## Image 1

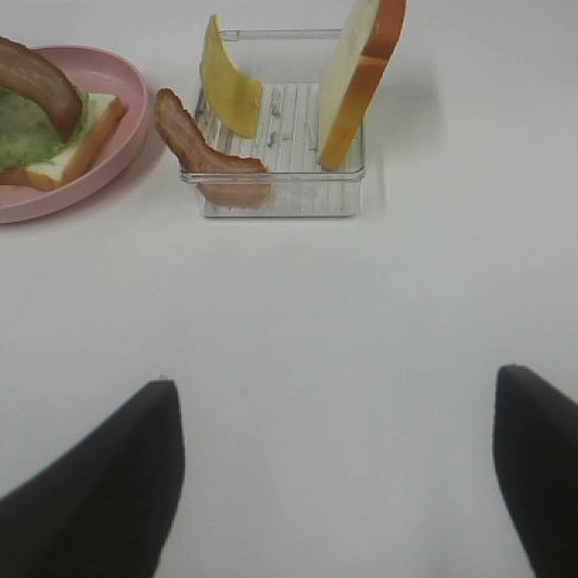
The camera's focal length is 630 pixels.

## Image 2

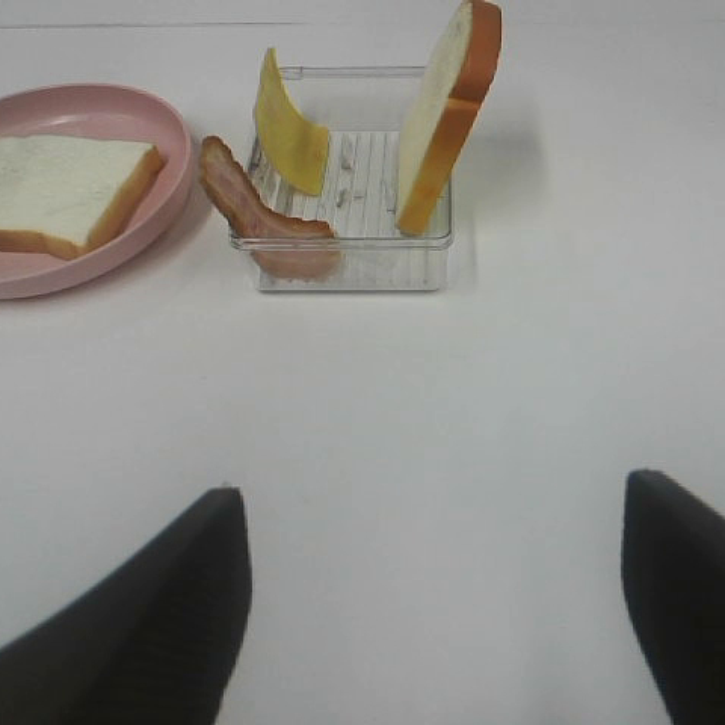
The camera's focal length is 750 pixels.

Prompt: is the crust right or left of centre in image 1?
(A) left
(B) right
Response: A

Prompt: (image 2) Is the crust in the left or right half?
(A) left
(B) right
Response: B

